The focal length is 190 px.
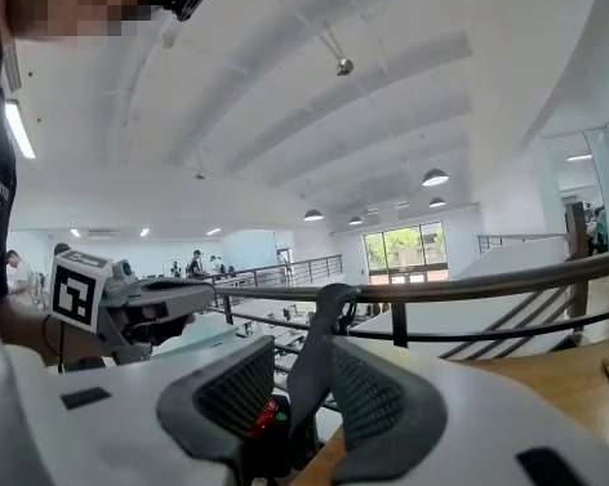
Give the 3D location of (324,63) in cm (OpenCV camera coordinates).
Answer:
(26.9, -245.2, 208.4)

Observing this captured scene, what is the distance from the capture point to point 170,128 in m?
2.630

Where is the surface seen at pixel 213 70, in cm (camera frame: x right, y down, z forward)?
(-116.7, -219.2, 184.9)

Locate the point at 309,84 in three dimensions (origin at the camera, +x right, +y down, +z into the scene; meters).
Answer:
(0.064, -2.398, 2.451)

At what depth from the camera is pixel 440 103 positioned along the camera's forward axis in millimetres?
2793

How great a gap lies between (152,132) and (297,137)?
2741 mm

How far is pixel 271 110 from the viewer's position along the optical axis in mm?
2939

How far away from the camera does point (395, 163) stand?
483.2 centimetres

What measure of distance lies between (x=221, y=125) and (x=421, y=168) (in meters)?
5.227

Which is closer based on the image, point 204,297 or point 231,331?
point 204,297

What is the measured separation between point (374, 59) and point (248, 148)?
120.57 inches

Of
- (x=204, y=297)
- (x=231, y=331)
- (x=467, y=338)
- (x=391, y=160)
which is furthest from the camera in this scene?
(x=391, y=160)

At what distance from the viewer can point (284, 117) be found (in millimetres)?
3197

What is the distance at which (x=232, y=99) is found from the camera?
230.6 cm

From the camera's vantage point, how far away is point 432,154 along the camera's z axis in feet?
13.903

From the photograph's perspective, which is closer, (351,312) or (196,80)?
(351,312)

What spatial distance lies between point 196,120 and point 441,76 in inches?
161.72

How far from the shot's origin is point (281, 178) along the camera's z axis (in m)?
5.337

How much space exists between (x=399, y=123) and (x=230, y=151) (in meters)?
3.749

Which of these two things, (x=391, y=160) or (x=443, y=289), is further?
(x=391, y=160)

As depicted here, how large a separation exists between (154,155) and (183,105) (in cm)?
150.9

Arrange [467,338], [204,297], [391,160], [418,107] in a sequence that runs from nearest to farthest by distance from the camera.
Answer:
[204,297] < [467,338] < [418,107] < [391,160]

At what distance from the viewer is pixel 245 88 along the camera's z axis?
2135 millimetres
